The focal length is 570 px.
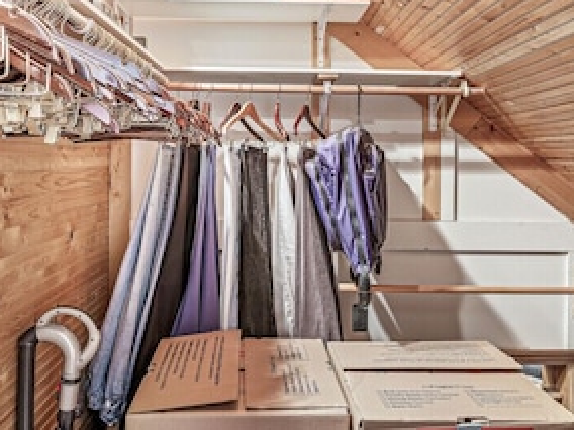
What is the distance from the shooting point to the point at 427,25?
1962mm

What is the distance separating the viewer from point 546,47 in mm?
1566

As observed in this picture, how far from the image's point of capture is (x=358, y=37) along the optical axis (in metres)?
2.44

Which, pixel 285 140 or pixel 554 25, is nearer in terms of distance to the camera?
pixel 554 25

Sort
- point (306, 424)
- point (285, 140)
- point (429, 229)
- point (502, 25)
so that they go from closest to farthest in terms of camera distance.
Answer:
point (306, 424)
point (502, 25)
point (285, 140)
point (429, 229)

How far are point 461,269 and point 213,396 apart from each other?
1.51 meters

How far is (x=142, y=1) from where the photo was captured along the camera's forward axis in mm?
1926

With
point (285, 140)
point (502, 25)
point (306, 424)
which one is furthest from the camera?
point (285, 140)

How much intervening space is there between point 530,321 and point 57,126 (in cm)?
233

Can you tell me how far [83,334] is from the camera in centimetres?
179

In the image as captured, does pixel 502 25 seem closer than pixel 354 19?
Yes

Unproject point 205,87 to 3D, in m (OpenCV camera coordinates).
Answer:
(-0.30, -0.47, 2.02)

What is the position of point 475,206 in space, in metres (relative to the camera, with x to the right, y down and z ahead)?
(0.83, -0.05, 2.50)

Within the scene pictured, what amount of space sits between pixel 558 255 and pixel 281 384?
1621 mm

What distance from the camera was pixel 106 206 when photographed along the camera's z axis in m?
2.10

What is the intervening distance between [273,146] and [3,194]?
845mm

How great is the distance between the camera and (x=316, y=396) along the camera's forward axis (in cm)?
139

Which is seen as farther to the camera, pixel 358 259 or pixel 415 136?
pixel 415 136

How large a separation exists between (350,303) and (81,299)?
3.54ft

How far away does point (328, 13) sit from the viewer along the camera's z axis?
2.09m

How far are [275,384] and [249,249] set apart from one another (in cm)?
50

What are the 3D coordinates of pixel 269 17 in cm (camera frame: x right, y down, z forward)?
(-7, -79, 220)

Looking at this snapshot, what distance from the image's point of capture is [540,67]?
1.71 meters
